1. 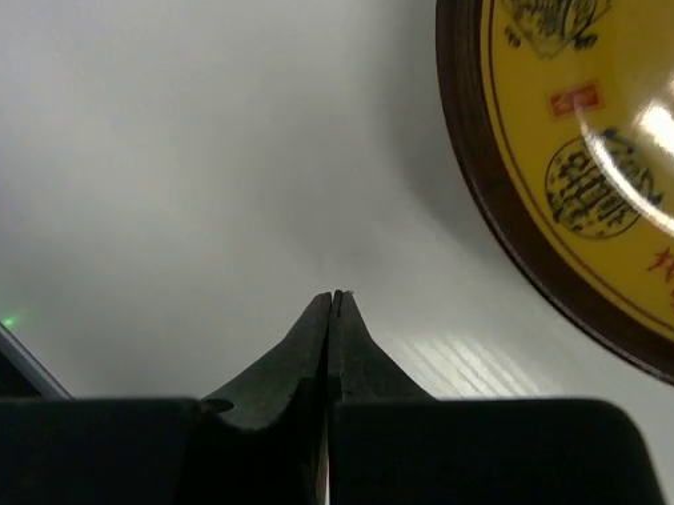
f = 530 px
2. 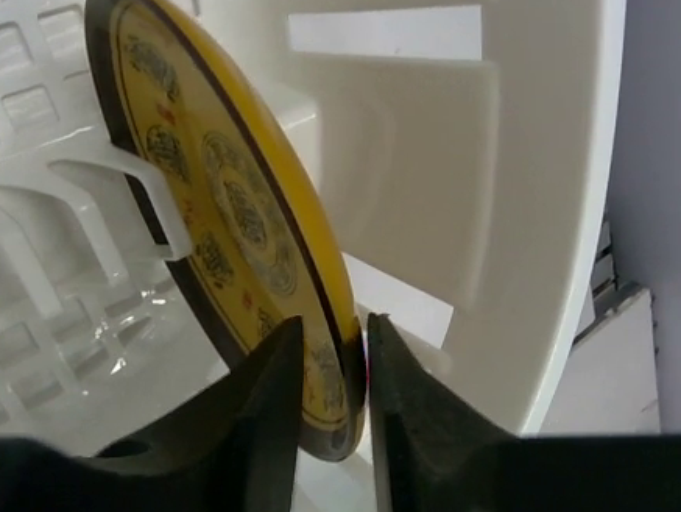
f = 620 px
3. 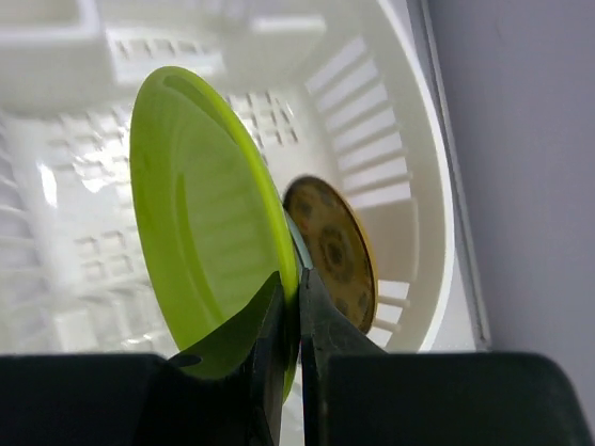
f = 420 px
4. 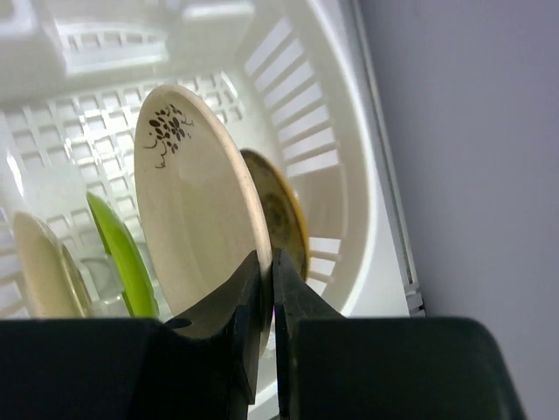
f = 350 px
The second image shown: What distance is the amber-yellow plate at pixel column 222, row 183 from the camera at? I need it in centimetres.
Roughly 18.1 cm from the viewpoint.
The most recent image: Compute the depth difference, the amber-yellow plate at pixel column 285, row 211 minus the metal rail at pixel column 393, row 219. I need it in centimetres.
Roughly -24.1 cm.
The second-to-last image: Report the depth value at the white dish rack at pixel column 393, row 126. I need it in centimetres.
I'd estimate 36.8 cm.
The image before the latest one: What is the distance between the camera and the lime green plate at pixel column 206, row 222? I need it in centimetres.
Roughly 20.3 cm.
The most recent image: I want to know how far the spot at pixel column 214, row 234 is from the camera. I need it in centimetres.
The camera is 19.3 cm from the spot at pixel column 214, row 234.
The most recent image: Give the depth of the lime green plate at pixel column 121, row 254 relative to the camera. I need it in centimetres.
Its depth is about 24.1 cm.
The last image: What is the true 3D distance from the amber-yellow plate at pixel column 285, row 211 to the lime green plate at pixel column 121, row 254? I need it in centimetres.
approx 13.4 cm
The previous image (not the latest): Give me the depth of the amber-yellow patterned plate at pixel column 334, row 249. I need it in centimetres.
About 34.1 cm.
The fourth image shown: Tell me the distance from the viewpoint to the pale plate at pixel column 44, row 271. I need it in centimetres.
It's 23.5 cm away.
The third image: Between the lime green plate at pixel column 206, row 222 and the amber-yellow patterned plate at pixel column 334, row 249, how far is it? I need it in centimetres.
They're about 15.8 cm apart.
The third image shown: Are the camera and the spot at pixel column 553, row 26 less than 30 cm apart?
no
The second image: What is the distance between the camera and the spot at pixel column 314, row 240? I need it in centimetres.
It's 12.9 cm away.
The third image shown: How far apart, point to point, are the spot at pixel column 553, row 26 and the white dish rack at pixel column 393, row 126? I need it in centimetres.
About 23.2 cm.
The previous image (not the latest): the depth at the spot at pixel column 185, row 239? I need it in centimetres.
Estimated at 22.2 cm.
